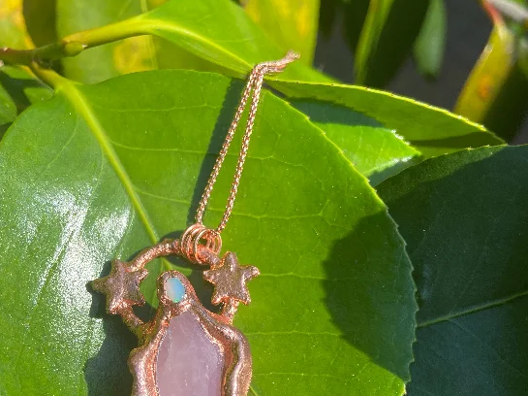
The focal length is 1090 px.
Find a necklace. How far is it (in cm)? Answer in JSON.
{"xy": [188, 331], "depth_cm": 19.1}
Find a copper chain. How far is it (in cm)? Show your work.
Location: (247, 135)
Endpoints: (206, 230), (290, 51)
Span in pixels = sqrt((290 - 206)^2 + (230 - 51)^2) = 198 px
Real span ≈ 3.5 cm
Distance = focal length * real span / span in pixels = 1090 * 3.5 / 198 = 19.3 cm
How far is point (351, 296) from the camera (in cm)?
18.1
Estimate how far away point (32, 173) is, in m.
0.181
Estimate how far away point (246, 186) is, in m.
0.190
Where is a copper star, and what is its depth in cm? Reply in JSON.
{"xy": [231, 280], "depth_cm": 18.3}
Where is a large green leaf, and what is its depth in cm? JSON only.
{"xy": [290, 331], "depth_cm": 18.2}
